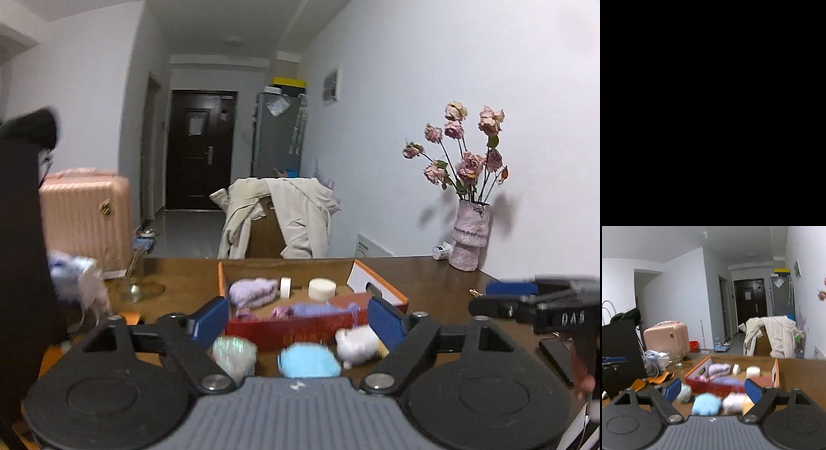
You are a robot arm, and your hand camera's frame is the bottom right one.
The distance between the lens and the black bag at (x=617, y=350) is 0.46 meters.
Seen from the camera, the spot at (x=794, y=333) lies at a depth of 1.01 meters.
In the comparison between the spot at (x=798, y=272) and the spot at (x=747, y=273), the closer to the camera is the spot at (x=798, y=272).
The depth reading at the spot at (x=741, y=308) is 4.82 meters.
